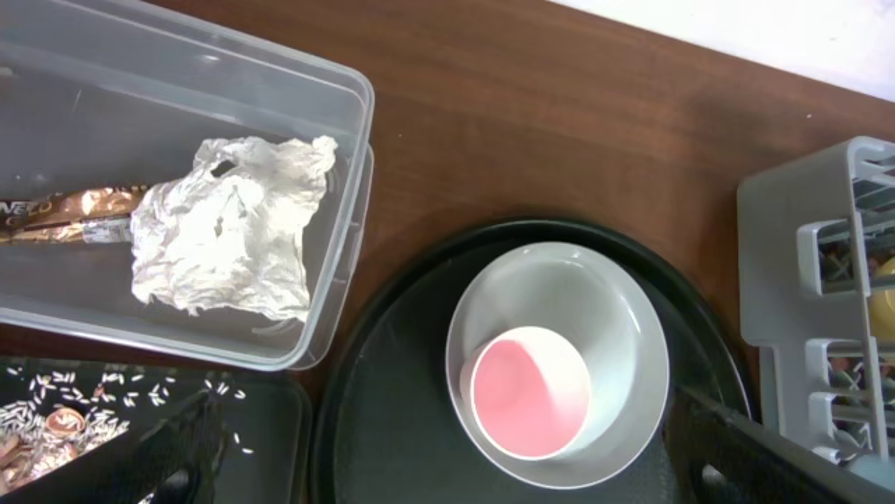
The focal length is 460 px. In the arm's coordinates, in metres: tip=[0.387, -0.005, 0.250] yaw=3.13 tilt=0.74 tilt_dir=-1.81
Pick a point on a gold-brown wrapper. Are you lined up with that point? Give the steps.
Gold-brown wrapper: pixel (86, 216)
Where the gripper would land if it went straight down: (377, 383)
Offset right in the picture ≈ -0.197 m
Offset up in the picture ≈ 0.105 m
Picture right, in the arm's axes = (cos(yaw), sin(yaw)) = (cos(3.13), sin(3.13)) = (-1.000, 0.012)
Picture up, in the arm's axes = (-sin(yaw), cos(yaw)) = (-0.012, -1.000)
Move = offset right × picture right + offset up × picture up = -0.197 × (-1.000, 0.012) + 0.105 × (-0.012, -1.000) = (0.196, -0.107) m
Goal = tip + move = (0.387, -0.005) + (0.196, -0.107) = (0.583, -0.112) m
Distance to move = √(0.196² + (-0.107)²) = 0.223 m
Lined up (within 0.02 m)? 0.223 ≥ 0.02, so no
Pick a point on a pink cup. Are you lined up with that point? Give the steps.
Pink cup: pixel (523, 375)
Where the gripper would land if it went straight down: (377, 383)
Offset right in the picture ≈ 0.105 m
Offset up in the picture ≈ 0.007 m
Picture right, in the arm's axes = (cos(yaw), sin(yaw)) = (cos(3.13), sin(3.13)) = (-1.000, 0.012)
Picture up, in the arm's axes = (-sin(yaw), cos(yaw)) = (-0.012, -1.000)
Move = offset right × picture right + offset up × picture up = 0.105 × (-1.000, 0.012) + 0.007 × (-0.012, -1.000) = (-0.105, -0.006) m
Goal = tip + move = (0.387, -0.005) + (-0.105, -0.006) = (0.282, -0.011) m
Distance to move = √((-0.105)² + (-0.006)²) = 0.105 m
Lined up (within 0.02 m)? 0.105 ≥ 0.02, so no
